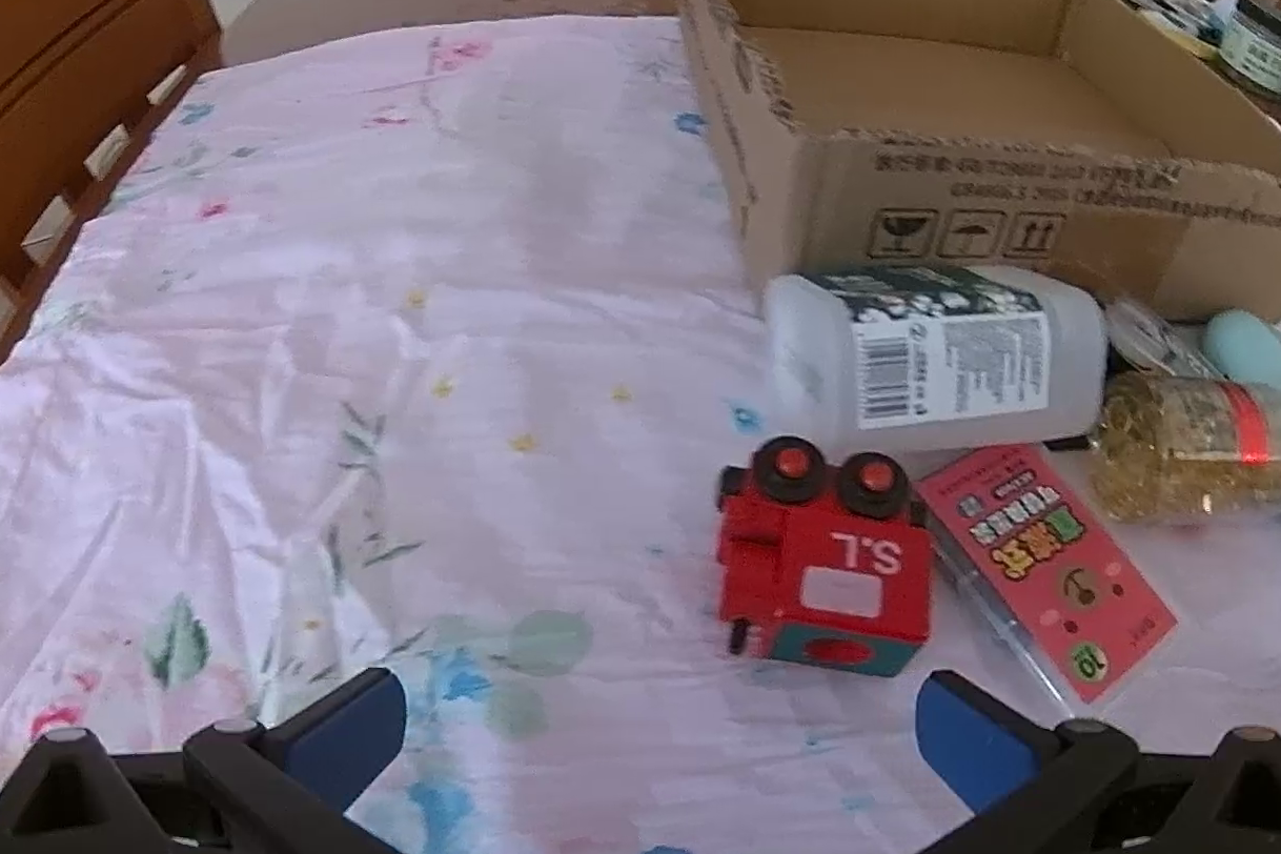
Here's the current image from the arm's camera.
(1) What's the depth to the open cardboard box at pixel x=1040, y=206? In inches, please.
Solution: 8.3 inches
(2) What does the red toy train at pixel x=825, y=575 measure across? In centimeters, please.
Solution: 5.0 centimeters
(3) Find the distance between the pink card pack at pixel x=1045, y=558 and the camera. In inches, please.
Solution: 7.6 inches
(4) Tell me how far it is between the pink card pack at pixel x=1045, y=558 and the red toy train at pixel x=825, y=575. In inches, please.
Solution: 2.8 inches
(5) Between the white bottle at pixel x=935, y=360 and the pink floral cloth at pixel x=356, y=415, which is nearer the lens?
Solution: the white bottle
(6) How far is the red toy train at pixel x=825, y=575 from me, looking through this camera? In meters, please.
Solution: 0.171 meters
